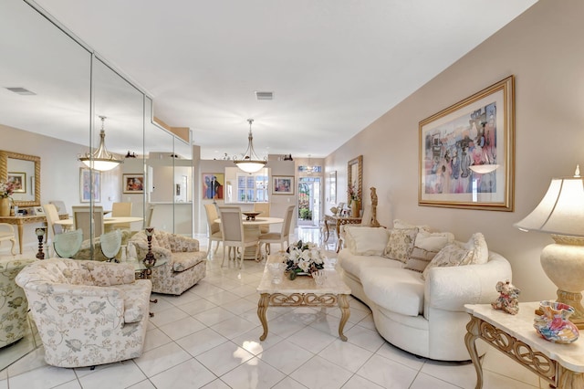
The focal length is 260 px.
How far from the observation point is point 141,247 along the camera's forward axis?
3.03m

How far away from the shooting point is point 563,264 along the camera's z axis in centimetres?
142

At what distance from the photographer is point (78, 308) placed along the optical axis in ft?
5.91

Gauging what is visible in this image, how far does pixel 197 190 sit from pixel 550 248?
27.0 ft

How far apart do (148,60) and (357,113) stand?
3237mm

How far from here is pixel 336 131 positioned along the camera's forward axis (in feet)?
19.1

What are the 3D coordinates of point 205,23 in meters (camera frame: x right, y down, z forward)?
(-0.72, -1.42, 2.15)

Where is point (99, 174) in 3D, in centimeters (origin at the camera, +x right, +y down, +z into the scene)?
(-214, -22, 289)

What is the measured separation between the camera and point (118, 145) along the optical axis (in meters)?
3.20

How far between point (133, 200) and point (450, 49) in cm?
418

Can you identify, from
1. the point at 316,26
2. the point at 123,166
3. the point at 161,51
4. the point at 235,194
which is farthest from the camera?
the point at 235,194

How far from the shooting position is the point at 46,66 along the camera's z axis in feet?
7.68

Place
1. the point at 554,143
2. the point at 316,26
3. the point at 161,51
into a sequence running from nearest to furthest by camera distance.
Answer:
the point at 554,143, the point at 316,26, the point at 161,51

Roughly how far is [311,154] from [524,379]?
8321mm

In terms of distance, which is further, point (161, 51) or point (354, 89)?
point (354, 89)

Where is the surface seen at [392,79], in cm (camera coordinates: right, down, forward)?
(124, -141, 318)

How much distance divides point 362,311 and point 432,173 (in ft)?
5.97

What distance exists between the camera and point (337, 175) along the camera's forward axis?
8.07m

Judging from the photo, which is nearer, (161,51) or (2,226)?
(2,226)

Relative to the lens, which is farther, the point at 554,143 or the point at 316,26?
the point at 316,26

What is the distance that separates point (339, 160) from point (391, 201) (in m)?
3.66

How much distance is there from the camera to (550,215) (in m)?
1.43

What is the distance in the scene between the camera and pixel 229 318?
267 cm
